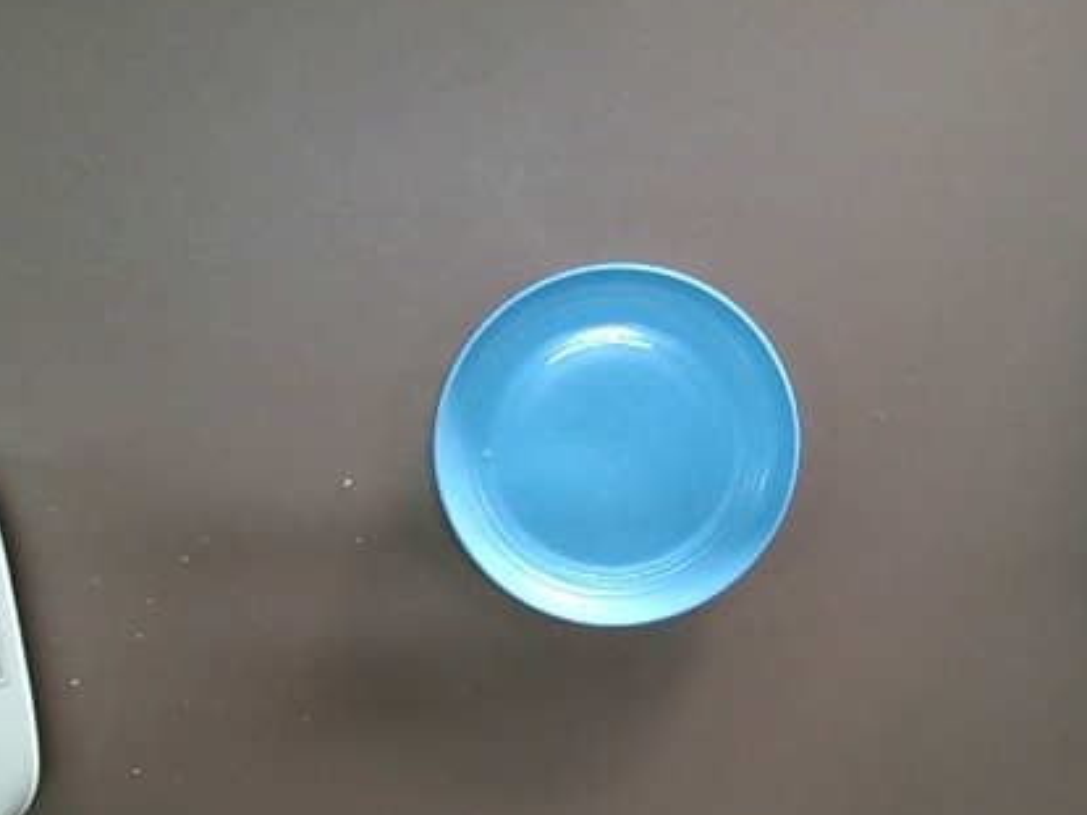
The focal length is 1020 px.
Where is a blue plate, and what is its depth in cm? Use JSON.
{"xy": [619, 436], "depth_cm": 56.9}
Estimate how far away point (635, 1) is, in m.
0.54
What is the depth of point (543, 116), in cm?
54.8
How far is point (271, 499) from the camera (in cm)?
57.6
